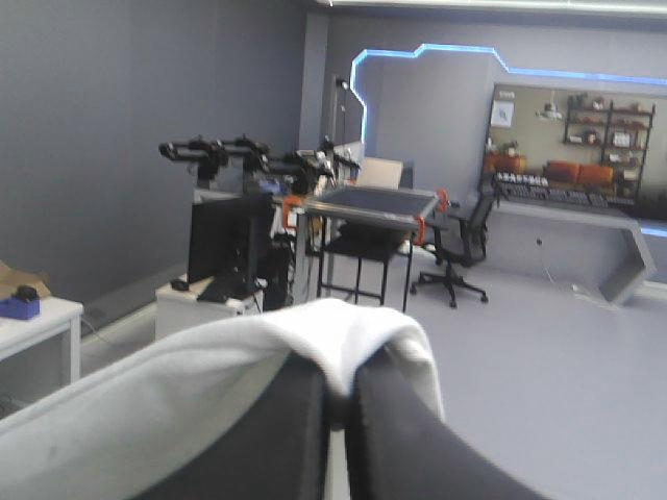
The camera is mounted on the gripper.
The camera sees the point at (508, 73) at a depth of 5113 millimetres.
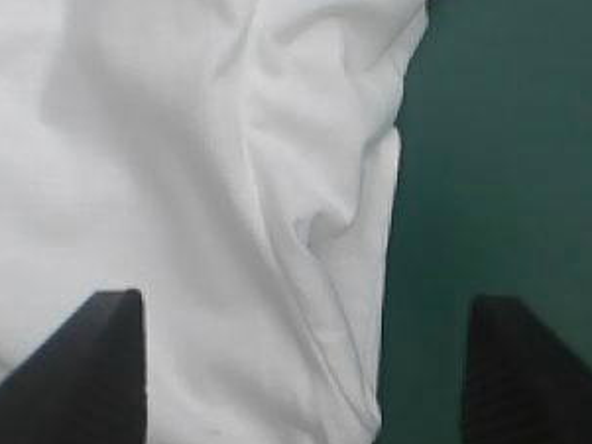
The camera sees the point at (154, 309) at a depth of 325 millimetres.
